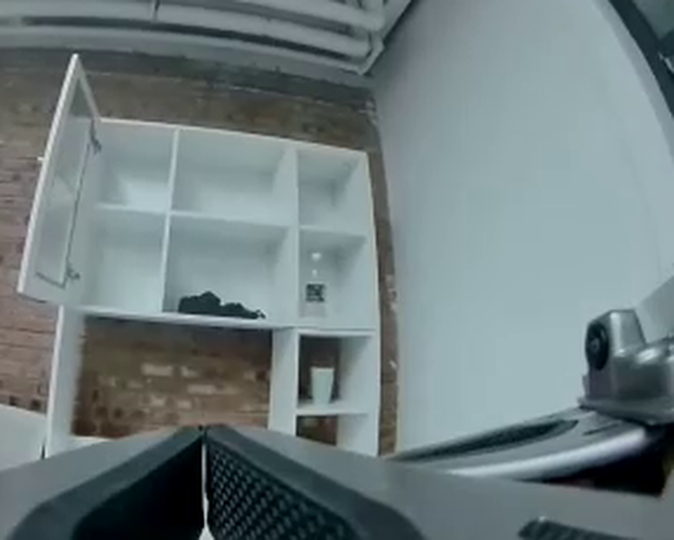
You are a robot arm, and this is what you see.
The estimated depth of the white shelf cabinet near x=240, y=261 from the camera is 51in.
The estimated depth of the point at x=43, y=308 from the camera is 38in.
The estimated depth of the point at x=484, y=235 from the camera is 53in.
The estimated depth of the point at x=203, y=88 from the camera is 59in.
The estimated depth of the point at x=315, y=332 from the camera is 44in.
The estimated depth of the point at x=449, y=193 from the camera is 59in.
